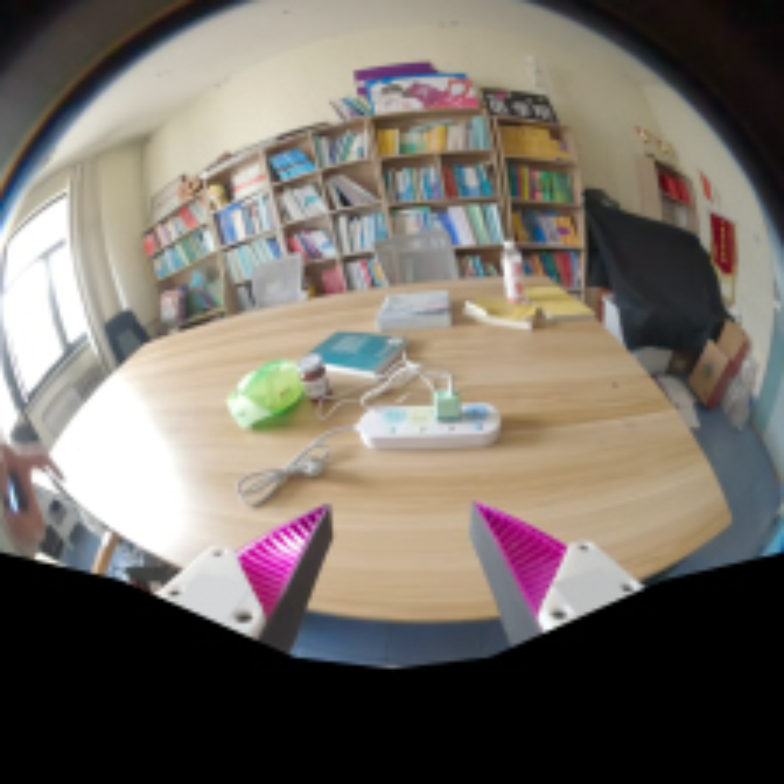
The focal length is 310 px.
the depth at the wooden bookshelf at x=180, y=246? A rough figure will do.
Relative to the camera, the wooden bookshelf at x=180, y=246 sits at a depth of 203 centimeters.

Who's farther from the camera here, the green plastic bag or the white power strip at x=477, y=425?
Looking at the green plastic bag and the white power strip at x=477, y=425, the one further back is the green plastic bag.

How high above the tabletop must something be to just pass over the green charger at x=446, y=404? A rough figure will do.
The top of the green charger at x=446, y=404 is 8 centimeters above the tabletop.

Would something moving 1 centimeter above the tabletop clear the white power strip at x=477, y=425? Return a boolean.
false

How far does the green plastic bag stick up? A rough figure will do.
The green plastic bag rises 9 centimeters from the tabletop.

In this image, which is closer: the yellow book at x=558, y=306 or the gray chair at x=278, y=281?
Of the yellow book at x=558, y=306 and the gray chair at x=278, y=281, the shallower in depth is the yellow book.

